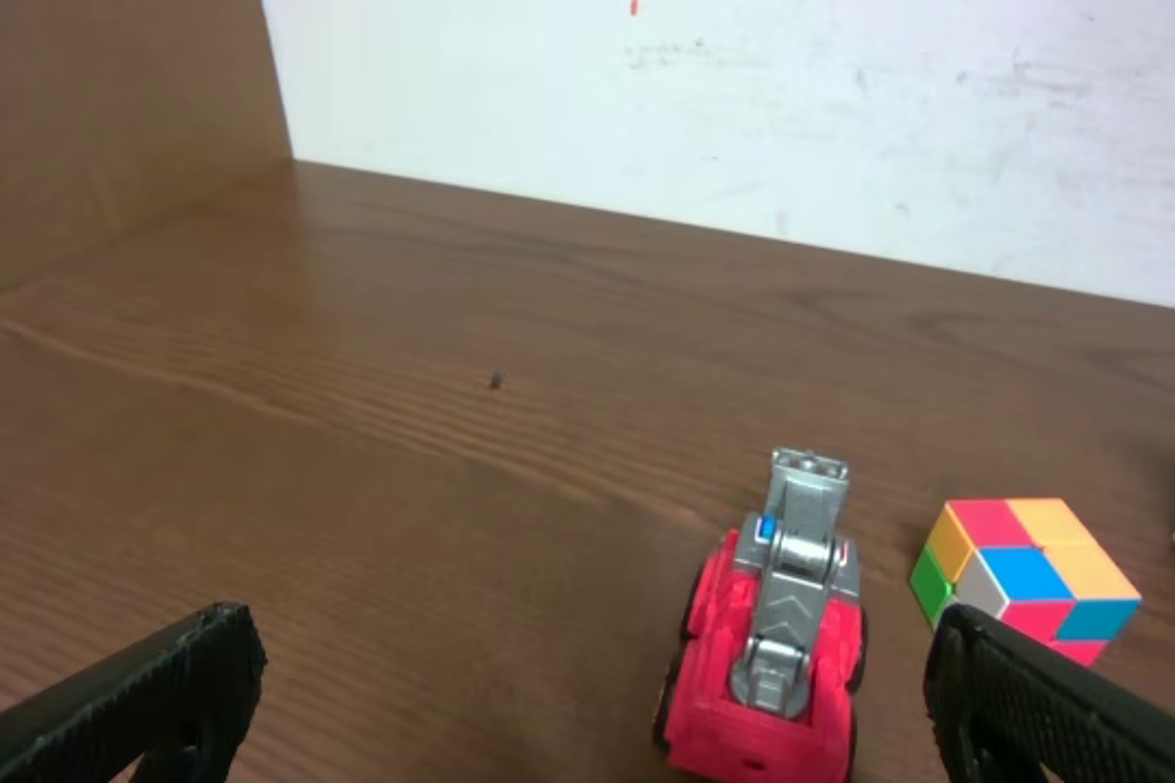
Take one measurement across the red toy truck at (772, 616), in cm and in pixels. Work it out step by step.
Real size ≈ 5.9 cm
Edges: (688, 607), (865, 626)
Size in pixels = √((865 − 688)² + (626 − 607)²) = 178 px
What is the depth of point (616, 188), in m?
0.626
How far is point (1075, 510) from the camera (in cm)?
34.7
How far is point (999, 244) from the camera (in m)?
0.541
